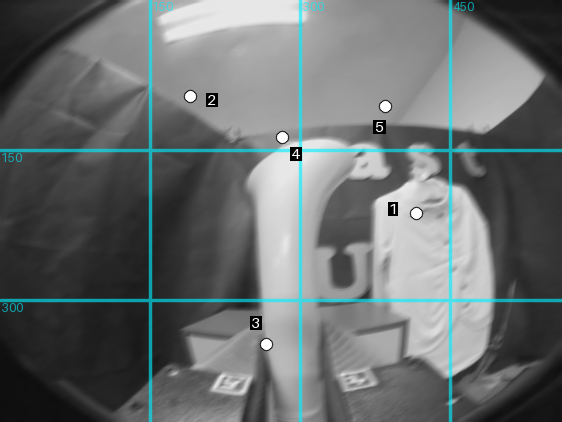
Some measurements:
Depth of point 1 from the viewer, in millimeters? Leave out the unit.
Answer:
565
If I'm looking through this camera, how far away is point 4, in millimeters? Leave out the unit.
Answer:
1159
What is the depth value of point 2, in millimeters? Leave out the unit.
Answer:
1951
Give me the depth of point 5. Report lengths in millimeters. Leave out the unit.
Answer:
2299
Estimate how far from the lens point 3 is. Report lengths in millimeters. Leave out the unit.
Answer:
95
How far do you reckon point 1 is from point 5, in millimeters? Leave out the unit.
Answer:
2552
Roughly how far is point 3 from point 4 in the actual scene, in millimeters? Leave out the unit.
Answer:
1205
